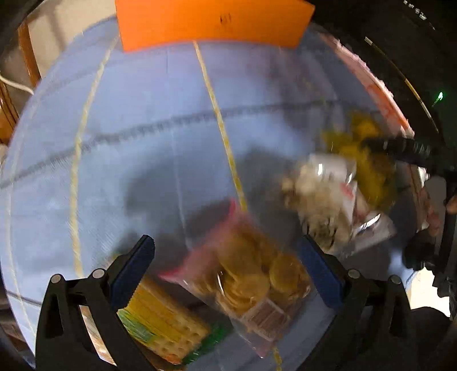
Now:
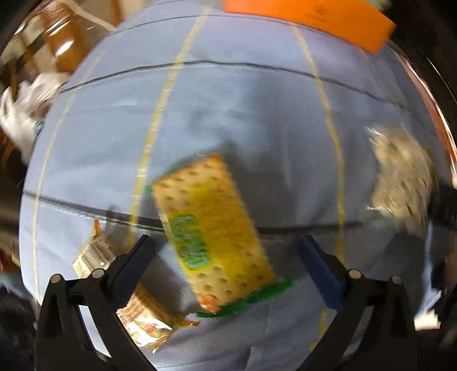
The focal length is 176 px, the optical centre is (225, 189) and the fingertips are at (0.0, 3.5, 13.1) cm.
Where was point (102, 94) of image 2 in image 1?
[29, 196]
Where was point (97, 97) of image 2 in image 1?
[26, 199]
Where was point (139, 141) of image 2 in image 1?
[68, 248]
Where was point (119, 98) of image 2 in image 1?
[42, 200]
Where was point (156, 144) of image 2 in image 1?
[80, 250]
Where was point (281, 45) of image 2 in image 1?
[181, 82]
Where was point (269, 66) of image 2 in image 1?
[163, 122]
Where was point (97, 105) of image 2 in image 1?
[28, 208]
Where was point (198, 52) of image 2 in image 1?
[94, 127]
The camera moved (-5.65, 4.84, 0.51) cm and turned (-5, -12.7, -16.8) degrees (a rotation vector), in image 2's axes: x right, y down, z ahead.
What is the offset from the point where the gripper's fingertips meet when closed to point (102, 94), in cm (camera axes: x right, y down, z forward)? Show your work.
Match in image 1: (29, 196)
Lens distortion: too large to triangulate
Depth ≈ 16.5 cm
Right of the camera ≈ -16.3 cm
Down from the camera ≈ -12.5 cm
Offset = (right, down, depth) - fingertips = (-16.3, -12.5, 16.5) - (0.0, 3.5, 13.1) = (-16.3, -16.0, 3.4) cm
Between the fingers? no
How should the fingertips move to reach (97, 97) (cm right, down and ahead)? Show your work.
Match in image 1: (26, 199)
Lens distortion: too large to triangulate
Depth ≈ 16.4 cm
Right of the camera ≈ -17.2 cm
Down from the camera ≈ -12.3 cm
Offset = (right, down, depth) - fingertips = (-17.2, -12.3, 16.4) - (0.0, 3.5, 13.1) = (-17.2, -15.8, 3.3) cm
Between the fingers? no
